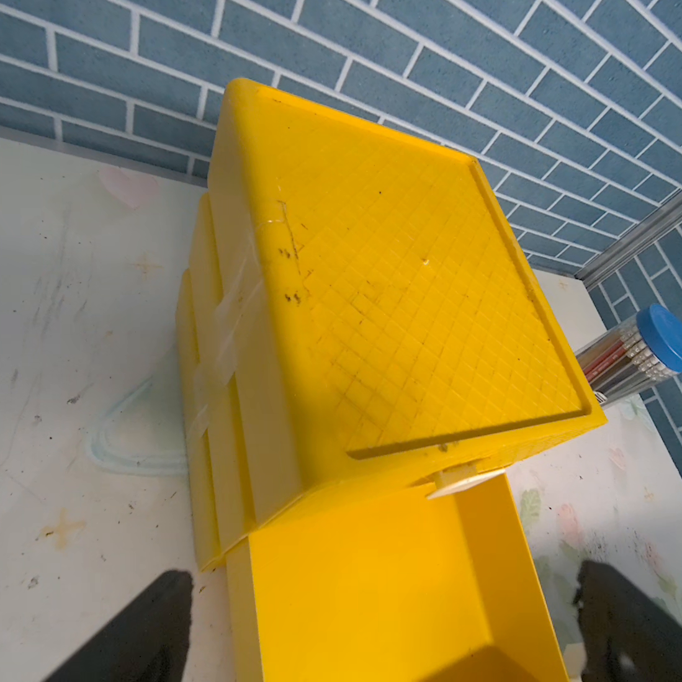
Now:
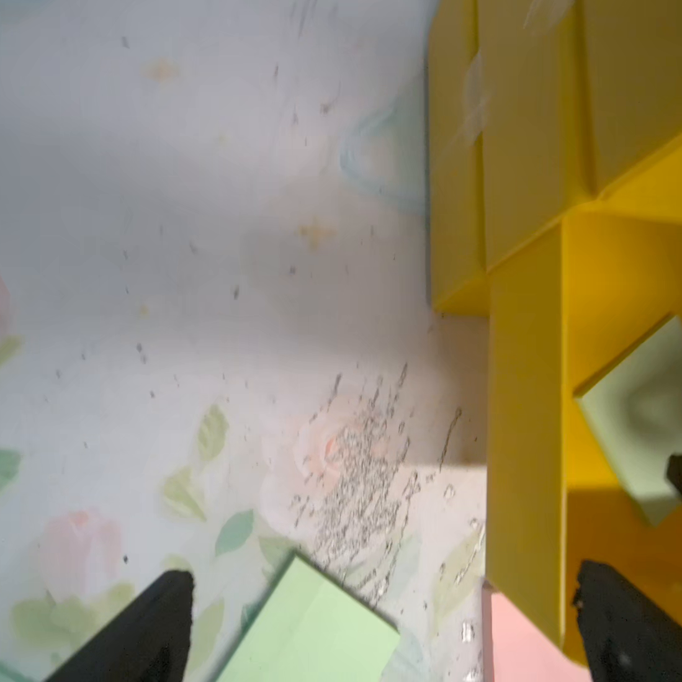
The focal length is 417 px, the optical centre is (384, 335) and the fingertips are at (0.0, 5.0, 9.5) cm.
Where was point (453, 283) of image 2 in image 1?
[207, 553]
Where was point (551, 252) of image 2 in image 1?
[243, 564]
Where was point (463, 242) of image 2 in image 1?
[208, 519]
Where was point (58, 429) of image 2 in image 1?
out of view
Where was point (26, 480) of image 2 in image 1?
out of view
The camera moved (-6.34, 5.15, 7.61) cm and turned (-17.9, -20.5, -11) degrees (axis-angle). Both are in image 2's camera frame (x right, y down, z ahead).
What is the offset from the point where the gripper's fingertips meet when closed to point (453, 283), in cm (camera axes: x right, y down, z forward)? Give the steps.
Same point in image 1: (207, 553)
Lens distortion: small
Corrected for the turn = (207, 553) rotated by (17.9, 20.5, 11) degrees = (354, 377)
Shift in x = 354 − 453 = -99 px
Pixels from centre = 354 − 384 = -30 px
Depth = (focal length × move right − pixels from centre × move ahead) ÷ shift = (417 × (-6.34) − (-30) × 7.61) ÷ (-99) = (-2643.78 − (-228.3)) ÷ (-99) = -2415.48 ÷ (-99) = 24.4 cm
Right of the camera ≈ 4.0 cm
Down from the camera ≈ -2.8 cm
Offset = (right, down, depth) − fingertips = (4.0, -2.8, 24.4) − (0.0, 5.0, 9.5) = (4.0, -7.8, 14.9) cm
Between the fingers? no
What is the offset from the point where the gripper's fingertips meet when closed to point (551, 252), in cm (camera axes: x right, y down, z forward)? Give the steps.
Same point in image 1: (243, 564)
Lens distortion: small
Corrected for the turn = (243, 564) rotated by (17.9, 20.5, 11) degrees = (380, 394)
Shift in x = 380 − 551 = -171 px
Pixels from centre = 380 − 384 = -4 px
Depth = (focal length × move right − pixels from centre × move ahead) ÷ shift = (417 × (-6.34) − (-4) × 7.61) ÷ (-171) = (-2643.78 − (-30.44)) ÷ (-171) = -2613.34 ÷ (-171) = 15.3 cm
Right of the camera ≈ 6.2 cm
Down from the camera ≈ -2.8 cm
Offset = (right, down, depth) − fingertips = (6.2, -2.8, 15.3) − (0.0, 5.0, 9.5) = (6.2, -7.8, 5.8) cm
Between the fingers? no
